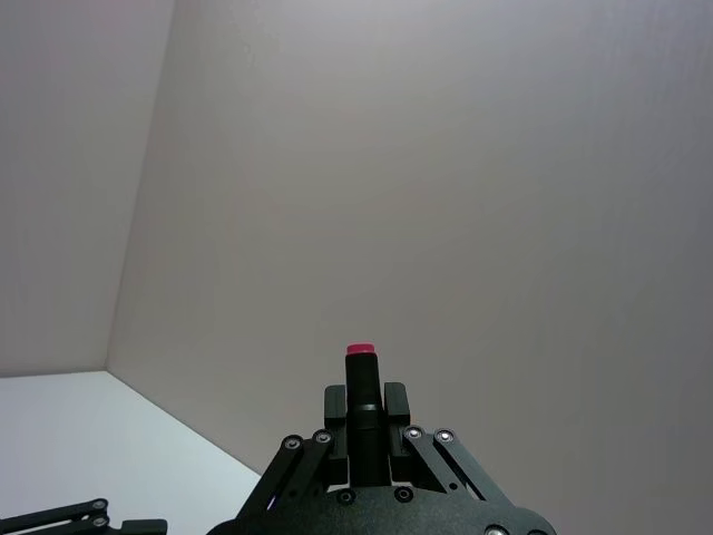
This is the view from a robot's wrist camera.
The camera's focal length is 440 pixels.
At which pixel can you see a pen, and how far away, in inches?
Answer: [362, 406], 6 inches
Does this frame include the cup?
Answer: No.
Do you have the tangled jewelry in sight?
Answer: No.
